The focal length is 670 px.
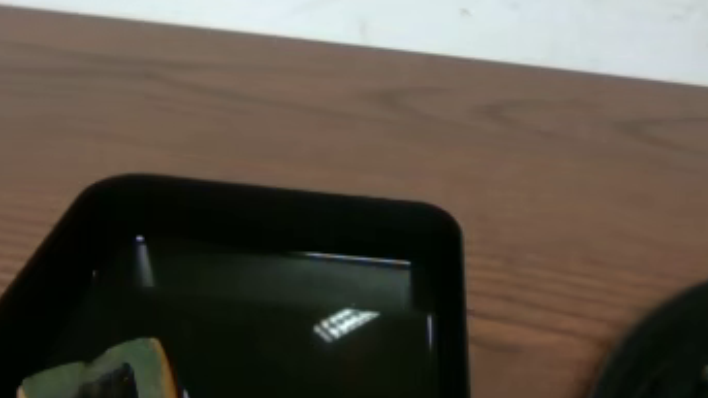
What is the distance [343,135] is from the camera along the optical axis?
47.4 cm

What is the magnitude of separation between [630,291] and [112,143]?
33.3 centimetres

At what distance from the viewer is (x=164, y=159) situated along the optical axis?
438mm

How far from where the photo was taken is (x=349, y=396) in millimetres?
292

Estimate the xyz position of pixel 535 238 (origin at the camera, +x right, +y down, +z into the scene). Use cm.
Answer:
(10.8, 2.3, 39.0)

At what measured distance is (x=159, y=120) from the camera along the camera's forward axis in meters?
0.476

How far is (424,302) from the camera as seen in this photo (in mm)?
339

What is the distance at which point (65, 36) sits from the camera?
58.3cm

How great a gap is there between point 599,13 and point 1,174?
1.514 feet

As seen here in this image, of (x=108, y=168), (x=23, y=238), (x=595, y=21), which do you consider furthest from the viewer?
(x=595, y=21)

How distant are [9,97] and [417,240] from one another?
32.5 centimetres

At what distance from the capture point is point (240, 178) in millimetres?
425

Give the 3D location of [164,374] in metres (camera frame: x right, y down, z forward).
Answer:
(-0.070, 0.065, 0.261)

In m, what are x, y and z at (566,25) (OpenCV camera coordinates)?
(0.184, -0.150, 0.558)

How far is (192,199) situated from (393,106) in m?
0.212

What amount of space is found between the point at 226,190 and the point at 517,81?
313 mm

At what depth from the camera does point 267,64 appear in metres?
0.557

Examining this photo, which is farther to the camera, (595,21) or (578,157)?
(595,21)

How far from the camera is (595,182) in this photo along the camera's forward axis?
17.37 inches

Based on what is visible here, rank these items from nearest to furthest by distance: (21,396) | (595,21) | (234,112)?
(21,396)
(234,112)
(595,21)

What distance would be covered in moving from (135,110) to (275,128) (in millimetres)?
101

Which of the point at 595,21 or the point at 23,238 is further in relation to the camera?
the point at 595,21

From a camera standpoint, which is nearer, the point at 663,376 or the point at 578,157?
the point at 663,376
